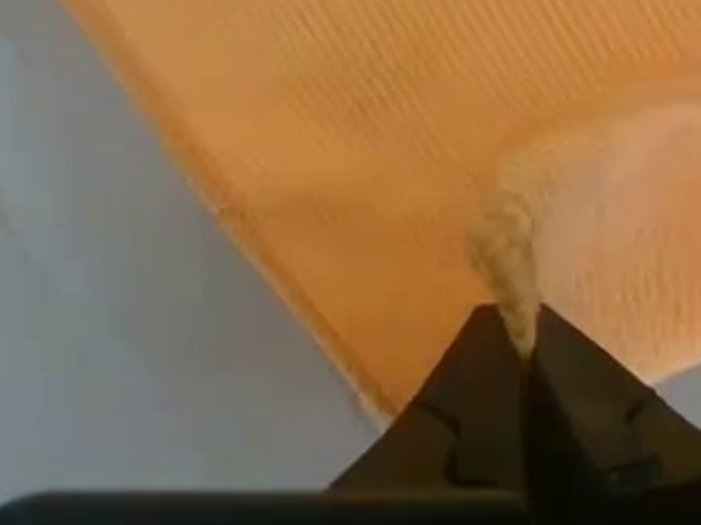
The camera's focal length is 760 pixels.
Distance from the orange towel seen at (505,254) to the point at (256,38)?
approx. 59 mm
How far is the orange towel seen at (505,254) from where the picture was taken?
approx. 129 mm
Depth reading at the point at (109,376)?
approx. 151 mm
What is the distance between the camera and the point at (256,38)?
approx. 136 mm
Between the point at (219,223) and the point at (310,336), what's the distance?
approx. 27 mm
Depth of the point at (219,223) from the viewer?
approx. 143 mm
